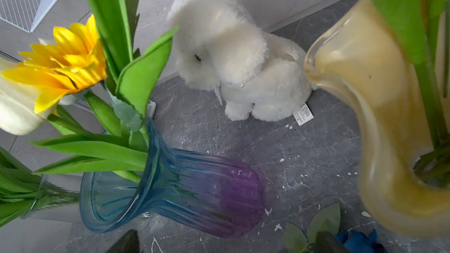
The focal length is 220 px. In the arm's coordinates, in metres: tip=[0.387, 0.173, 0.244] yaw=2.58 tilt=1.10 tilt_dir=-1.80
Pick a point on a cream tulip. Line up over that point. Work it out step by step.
Cream tulip: pixel (5, 99)
Where the gripper would land: (332, 251)
Gap right in the picture ≈ -0.091 m
Gap up in the picture ≈ 0.058 m
Picture right, in the arm's axes = (cos(yaw), sin(yaw)) = (cos(2.58), sin(2.58)) = (-0.846, 0.533)
Picture up, in the arm's axes = (-sin(yaw), cos(yaw)) = (-0.533, -0.846)
Move = gap right × picture right + gap up × picture up = -0.091 × (-0.846, 0.533) + 0.058 × (-0.533, -0.846) = (0.046, -0.098) m
Goal = tip + move = (0.387, 0.173) + (0.046, -0.098) = (0.433, 0.075) m
Length of the move = √(0.046² + (-0.098)²) = 0.108 m
Lined up to begin with (within 0.02 m)? 0.108 ≥ 0.02, so no
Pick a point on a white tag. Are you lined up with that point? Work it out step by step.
White tag: pixel (303, 115)
Where the gripper would land: (332, 251)
Gap right in the picture ≈ -0.004 m
Gap up in the picture ≈ 0.176 m
Picture right, in the arm's axes = (cos(yaw), sin(yaw)) = (cos(2.58), sin(2.58)) = (-0.846, 0.533)
Picture up, in the arm's axes = (-sin(yaw), cos(yaw)) = (-0.533, -0.846)
Move = gap right × picture right + gap up × picture up = -0.004 × (-0.846, 0.533) + 0.176 × (-0.533, -0.846) = (-0.090, -0.151) m
Goal = tip + move = (0.387, 0.173) + (-0.090, -0.151) = (0.297, 0.022) m
Length of the move = √((-0.090)² + (-0.151)²) = 0.176 m
Lined up (within 0.02 m)? 0.176 ≥ 0.02, so no
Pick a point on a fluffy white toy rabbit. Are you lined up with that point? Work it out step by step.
Fluffy white toy rabbit: pixel (234, 60)
Where the gripper would land: (332, 251)
Gap right in the picture ≈ -0.029 m
Gap up in the picture ≈ 0.158 m
Picture right, in the arm's axes = (cos(yaw), sin(yaw)) = (cos(2.58), sin(2.58)) = (-0.846, 0.533)
Picture up, in the arm's axes = (-sin(yaw), cos(yaw)) = (-0.533, -0.846)
Move = gap right × picture right + gap up × picture up = -0.029 × (-0.846, 0.533) + 0.158 × (-0.533, -0.846) = (-0.060, -0.149) m
Goal = tip + move = (0.387, 0.173) + (-0.060, -0.149) = (0.327, 0.024) m
Length of the move = √((-0.060)² + (-0.149)²) = 0.161 m
Lined up (within 0.02 m)? 0.161 ≥ 0.02, so no
